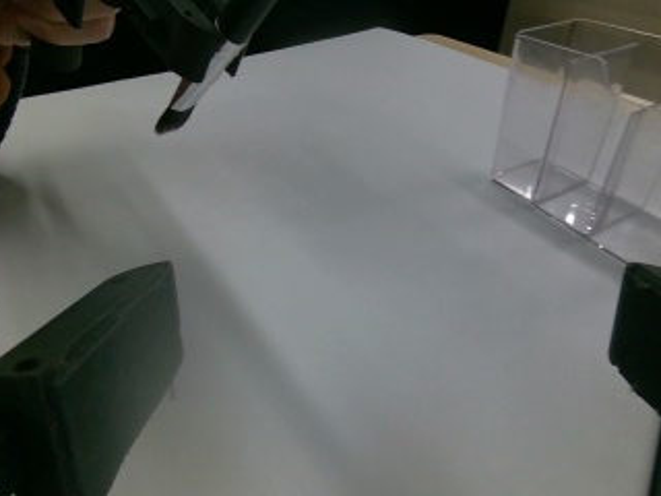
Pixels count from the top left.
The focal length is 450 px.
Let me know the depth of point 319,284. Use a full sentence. The estimated depth of point 319,284 from the camera is 24.7 cm.
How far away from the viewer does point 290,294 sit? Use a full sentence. From the lens, point 290,294 is about 24.2 cm away.
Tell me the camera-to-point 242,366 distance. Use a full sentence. Point 242,366 appears at a camera distance of 20.8 cm.
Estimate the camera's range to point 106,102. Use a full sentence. From where the picture was taken, point 106,102 is about 46.4 cm away.
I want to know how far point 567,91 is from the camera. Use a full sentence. The range from the camera to point 567,91 is 23.7 cm.
